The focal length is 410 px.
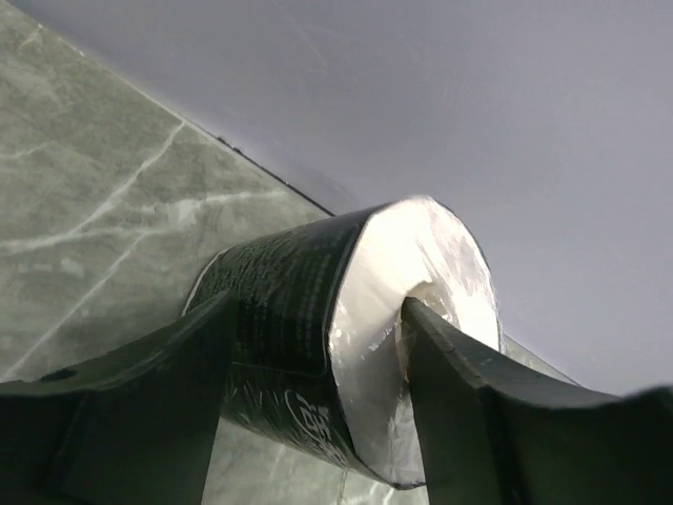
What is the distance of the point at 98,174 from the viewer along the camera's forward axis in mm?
174

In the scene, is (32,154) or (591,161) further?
(591,161)

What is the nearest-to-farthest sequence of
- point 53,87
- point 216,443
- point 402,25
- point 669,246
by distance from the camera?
1. point 402,25
2. point 53,87
3. point 216,443
4. point 669,246

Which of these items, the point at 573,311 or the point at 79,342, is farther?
the point at 573,311

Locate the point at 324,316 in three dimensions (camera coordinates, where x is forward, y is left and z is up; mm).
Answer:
(114, 3, -17)

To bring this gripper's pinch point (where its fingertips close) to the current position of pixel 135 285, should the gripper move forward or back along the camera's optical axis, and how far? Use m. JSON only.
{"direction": "forward", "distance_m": 0.028}

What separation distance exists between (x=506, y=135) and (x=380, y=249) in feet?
0.327

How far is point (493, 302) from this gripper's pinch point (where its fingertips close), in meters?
0.074

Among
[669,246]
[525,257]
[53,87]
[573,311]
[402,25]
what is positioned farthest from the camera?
[573,311]

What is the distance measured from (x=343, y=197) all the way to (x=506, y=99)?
113 millimetres

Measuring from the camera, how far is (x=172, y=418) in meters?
0.094

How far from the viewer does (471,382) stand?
2.90 inches

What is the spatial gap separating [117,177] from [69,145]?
0.021m

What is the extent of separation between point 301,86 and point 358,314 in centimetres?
11.2

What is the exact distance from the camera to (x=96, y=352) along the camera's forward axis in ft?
0.536

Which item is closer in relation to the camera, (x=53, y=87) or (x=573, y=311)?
(x=53, y=87)

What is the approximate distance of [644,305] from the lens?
304 millimetres

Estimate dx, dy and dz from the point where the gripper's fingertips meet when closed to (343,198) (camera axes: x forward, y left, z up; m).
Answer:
(0.106, -0.011, 0.053)

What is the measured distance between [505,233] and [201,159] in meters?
0.184

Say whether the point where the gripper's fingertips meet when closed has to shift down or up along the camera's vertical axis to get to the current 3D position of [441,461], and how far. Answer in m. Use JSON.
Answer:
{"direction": "down", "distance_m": 0.029}

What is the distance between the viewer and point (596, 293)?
11.93 inches

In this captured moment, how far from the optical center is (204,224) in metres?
0.205

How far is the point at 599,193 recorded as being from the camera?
0.204m

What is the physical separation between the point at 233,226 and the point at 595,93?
171 millimetres

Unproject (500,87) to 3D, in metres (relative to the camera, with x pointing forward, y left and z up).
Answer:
(0.161, -0.065, 0.066)

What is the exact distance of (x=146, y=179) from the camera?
18.8cm

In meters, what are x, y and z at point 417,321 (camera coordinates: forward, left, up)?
(0.120, -0.024, -0.019)
